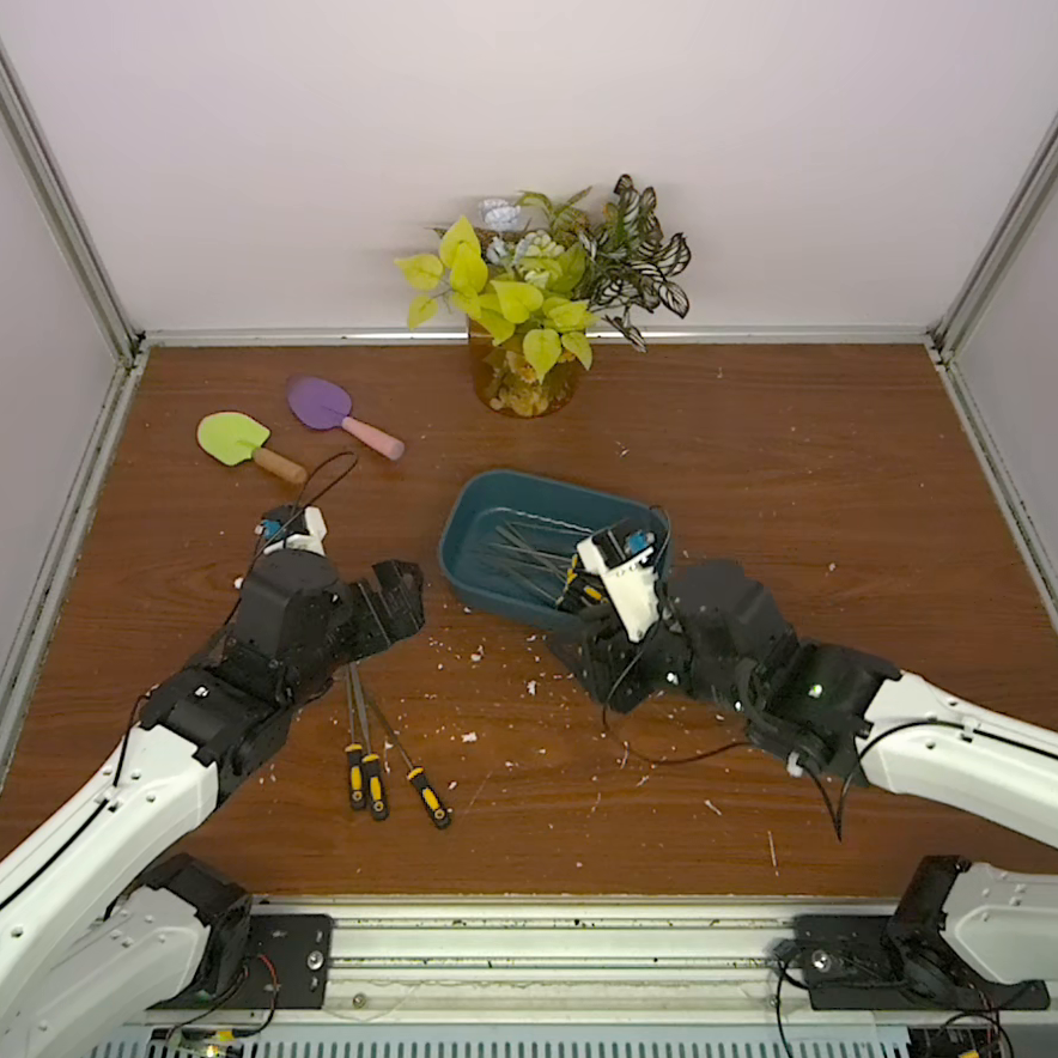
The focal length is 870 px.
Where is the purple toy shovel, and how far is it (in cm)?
(327, 408), 116.8 cm
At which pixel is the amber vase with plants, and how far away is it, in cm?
(537, 274), 103.8 cm
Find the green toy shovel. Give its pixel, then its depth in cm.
(236, 441), 112.6 cm
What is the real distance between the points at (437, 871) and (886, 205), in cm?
92.9
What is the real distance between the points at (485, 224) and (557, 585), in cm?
41.6
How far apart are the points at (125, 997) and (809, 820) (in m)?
0.605
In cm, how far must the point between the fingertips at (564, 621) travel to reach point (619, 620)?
10.1
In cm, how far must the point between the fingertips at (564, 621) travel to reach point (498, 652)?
17.1
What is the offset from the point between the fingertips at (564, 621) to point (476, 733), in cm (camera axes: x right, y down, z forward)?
-8.1, 13.5, 8.9
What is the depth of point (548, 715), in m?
0.892
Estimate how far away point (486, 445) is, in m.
1.134
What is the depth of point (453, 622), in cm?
96.7
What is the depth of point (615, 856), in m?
0.815
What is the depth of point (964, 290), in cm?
119.5
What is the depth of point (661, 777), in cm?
85.5
